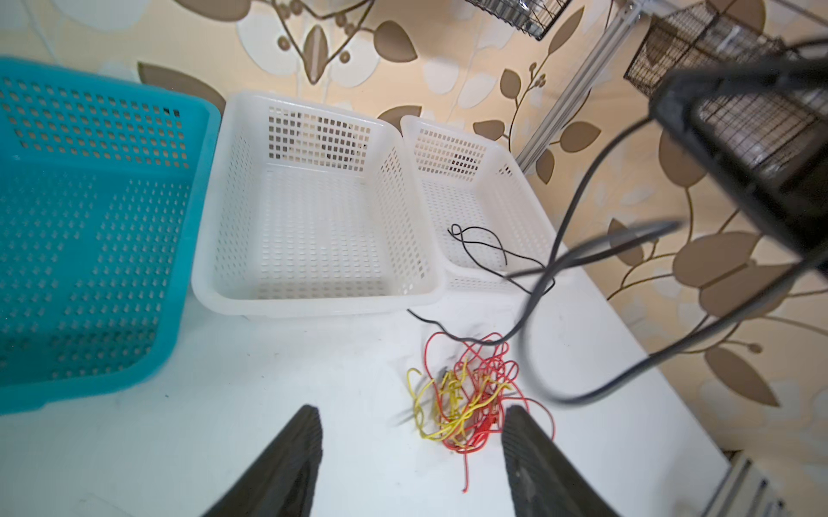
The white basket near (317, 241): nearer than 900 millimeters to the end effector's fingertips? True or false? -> True.
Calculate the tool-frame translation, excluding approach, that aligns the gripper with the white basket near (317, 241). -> Left by 142 millimeters, down by 89 millimeters.
